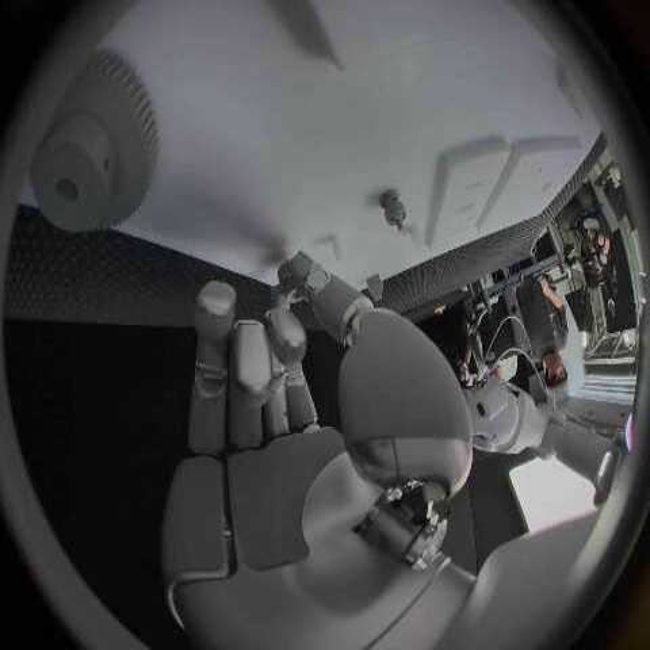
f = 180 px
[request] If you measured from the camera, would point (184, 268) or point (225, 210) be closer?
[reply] Looking at point (184, 268) and point (225, 210), what sits nearer the lens is point (225, 210).
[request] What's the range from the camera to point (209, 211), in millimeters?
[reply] Measured from the camera, point (209, 211) is 79 millimetres away.
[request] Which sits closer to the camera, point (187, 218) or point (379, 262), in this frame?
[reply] Of point (187, 218) and point (379, 262), the camera is closer to point (187, 218).
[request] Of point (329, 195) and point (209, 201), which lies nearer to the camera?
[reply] In the depth comparison of point (329, 195) and point (209, 201), the closer one is point (209, 201).
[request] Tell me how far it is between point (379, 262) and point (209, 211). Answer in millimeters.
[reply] In the real scene, point (379, 262) and point (209, 211) are separated by 172 millimetres, point to point.
